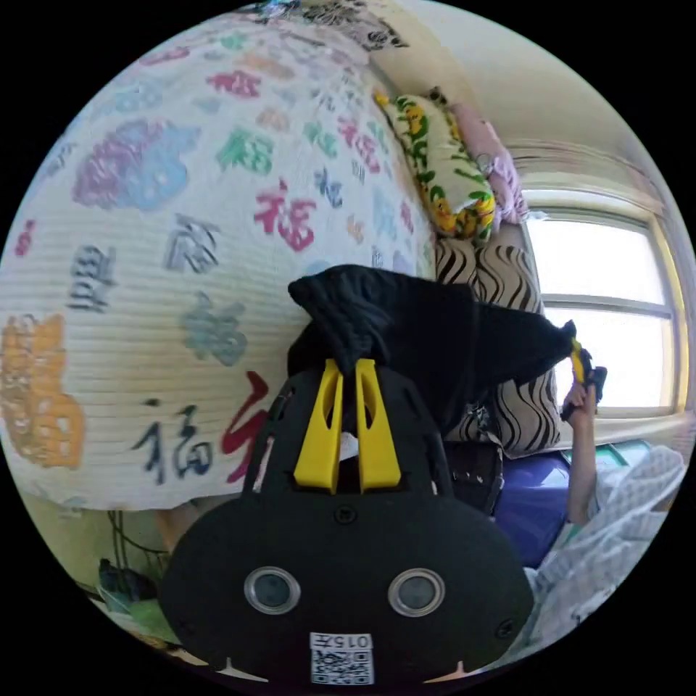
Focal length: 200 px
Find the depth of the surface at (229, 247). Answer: Approx. 23.4cm.
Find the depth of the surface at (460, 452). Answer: Approx. 71.2cm.
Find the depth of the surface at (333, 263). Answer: Approx. 39.0cm.
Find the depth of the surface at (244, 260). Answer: Approx. 25.4cm.
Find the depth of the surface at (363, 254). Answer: Approx. 45.9cm.
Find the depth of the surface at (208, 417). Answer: Approx. 22.8cm.
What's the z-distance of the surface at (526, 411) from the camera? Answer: Approx. 69.1cm.
